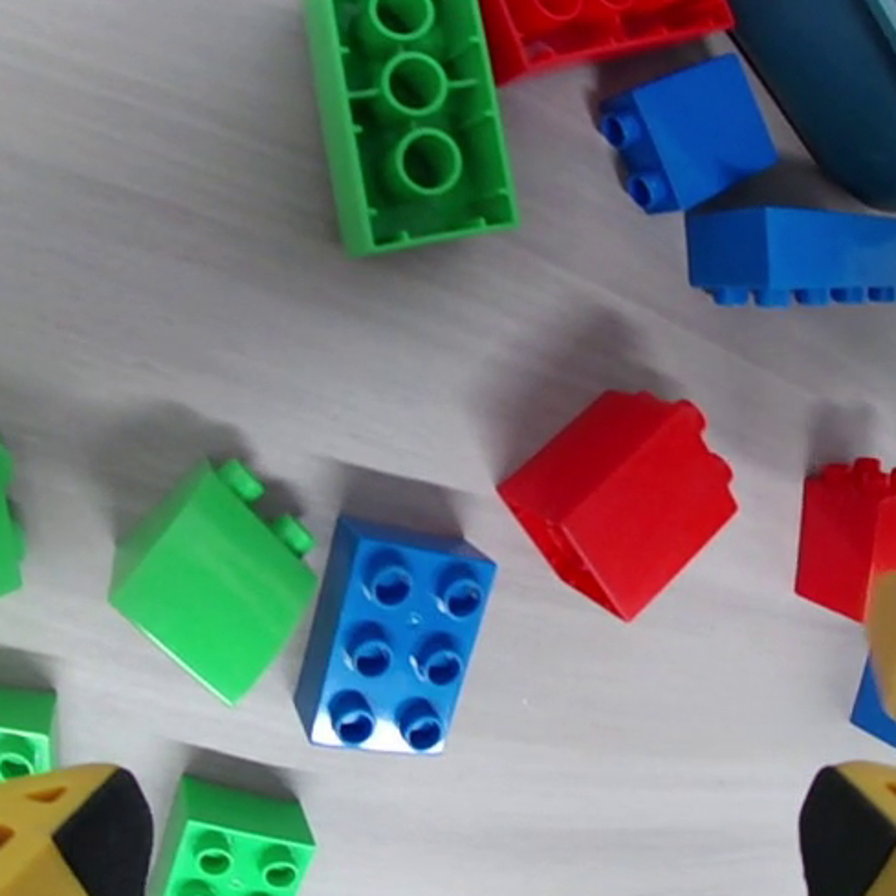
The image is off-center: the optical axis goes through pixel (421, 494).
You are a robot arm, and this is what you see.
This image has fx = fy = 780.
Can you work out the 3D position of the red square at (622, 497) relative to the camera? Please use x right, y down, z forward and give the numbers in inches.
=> (1.4, 0.3, 6.3)
